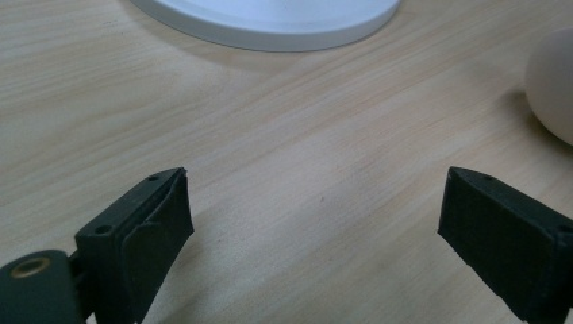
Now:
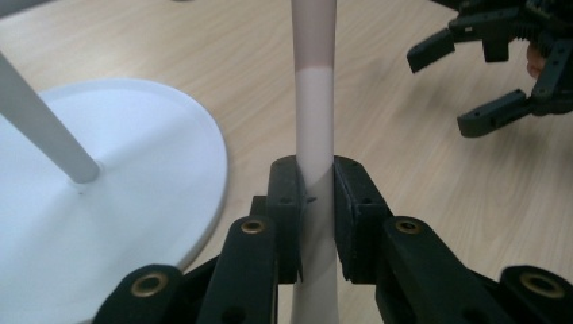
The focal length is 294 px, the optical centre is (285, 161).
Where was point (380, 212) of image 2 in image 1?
on the gripper
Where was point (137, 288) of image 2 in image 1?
on the gripper
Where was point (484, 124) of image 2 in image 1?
moved
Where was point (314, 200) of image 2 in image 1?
moved
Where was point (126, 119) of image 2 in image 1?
out of view
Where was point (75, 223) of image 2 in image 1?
out of view
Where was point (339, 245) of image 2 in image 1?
on the gripper
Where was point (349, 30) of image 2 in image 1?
out of view
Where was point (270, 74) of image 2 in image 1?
out of view
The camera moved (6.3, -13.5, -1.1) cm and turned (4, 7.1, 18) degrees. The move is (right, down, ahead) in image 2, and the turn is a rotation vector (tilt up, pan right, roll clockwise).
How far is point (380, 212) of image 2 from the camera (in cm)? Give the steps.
Match in image 1: it moves with the camera, so can't triangulate
Depth by eye ≈ 7.3 cm
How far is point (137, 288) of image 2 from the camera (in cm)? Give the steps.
Match in image 1: it moves with the camera, so can't triangulate
Depth by eye ≈ 5.5 cm
